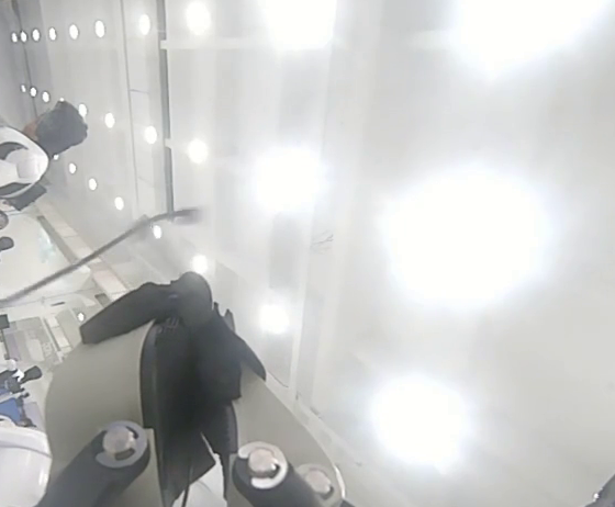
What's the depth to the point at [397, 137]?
roughly 403.5 cm

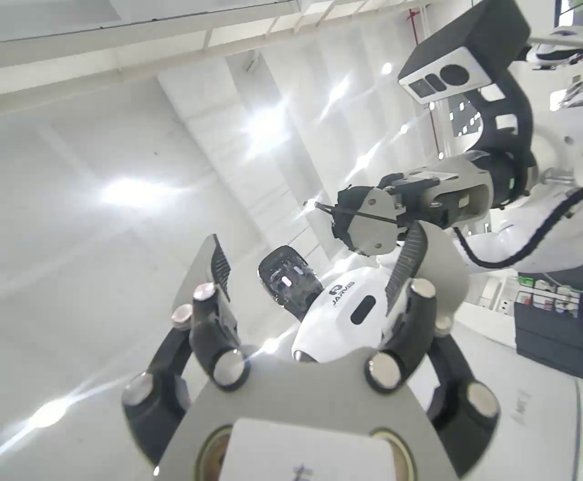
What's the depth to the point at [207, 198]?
roughly 387.6 cm

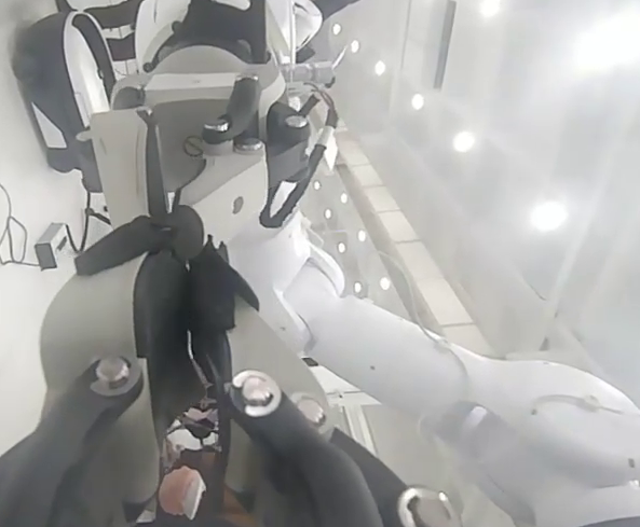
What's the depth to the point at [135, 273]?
roughly 11.0 cm

